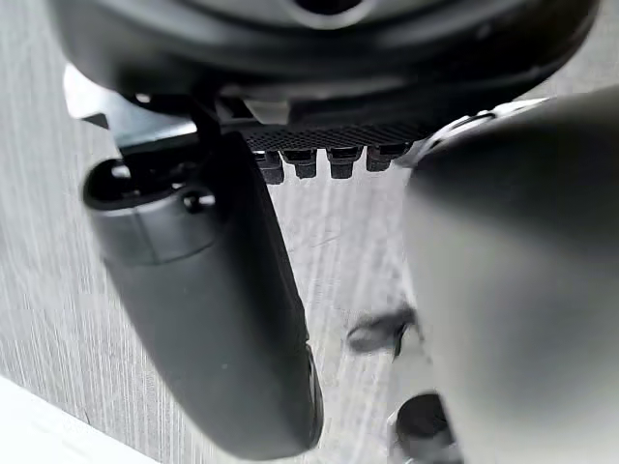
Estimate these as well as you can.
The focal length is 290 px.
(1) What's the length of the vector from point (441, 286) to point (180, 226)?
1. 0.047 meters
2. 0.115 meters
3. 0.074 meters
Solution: 3
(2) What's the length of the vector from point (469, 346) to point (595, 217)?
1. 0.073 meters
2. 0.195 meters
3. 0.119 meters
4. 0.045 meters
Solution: 4
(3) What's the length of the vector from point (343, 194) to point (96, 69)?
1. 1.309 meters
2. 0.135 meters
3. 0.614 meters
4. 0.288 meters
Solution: 3
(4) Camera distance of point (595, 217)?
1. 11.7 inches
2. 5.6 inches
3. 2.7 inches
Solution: 3
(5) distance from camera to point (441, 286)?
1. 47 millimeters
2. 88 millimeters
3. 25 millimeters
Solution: 2
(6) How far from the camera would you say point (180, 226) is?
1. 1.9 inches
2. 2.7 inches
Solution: 1
